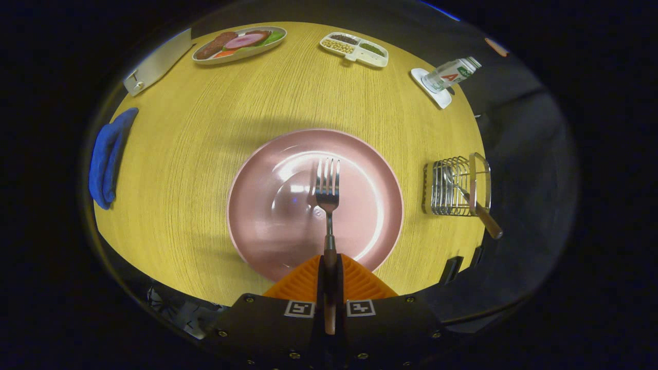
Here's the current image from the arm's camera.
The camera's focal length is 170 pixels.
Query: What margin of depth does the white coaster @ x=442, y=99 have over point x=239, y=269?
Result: 6.1 inches
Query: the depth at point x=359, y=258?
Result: 8.0 inches
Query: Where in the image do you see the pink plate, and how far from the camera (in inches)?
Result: x=267, y=216, 6.9 inches
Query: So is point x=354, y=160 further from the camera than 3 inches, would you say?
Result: Yes
